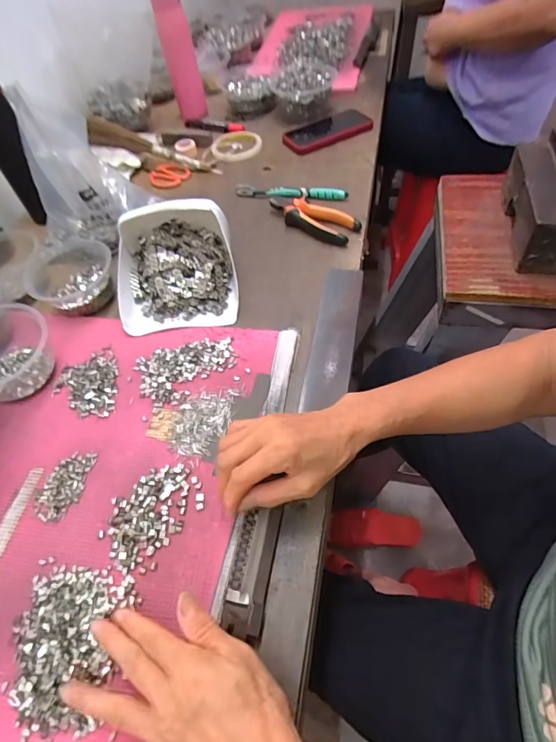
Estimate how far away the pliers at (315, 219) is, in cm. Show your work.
Opposite edges: (269, 200), (358, 232)
Actual span parallel to the image plane: about 14.6 cm
Apparent span = sqrt((358 - 269)^2 + (232 - 200)^2) = 95 px
Focal length: about 420 px
Distance from the camera = focal length * actual span / apparent span = 420 * 14.6 / 95 = 64.5 cm
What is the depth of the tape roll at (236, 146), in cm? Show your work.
Opposite edges: (210, 151), (262, 143)
Actual span parallel to the image plane: about 10.2 cm
Apparent span = sqrt((262 - 210)^2 + (151 - 143)^2) = 53 px
Distance from the camera = focal length * actual span / apparent span = 420 * 10.2 / 53 = 80.8 cm
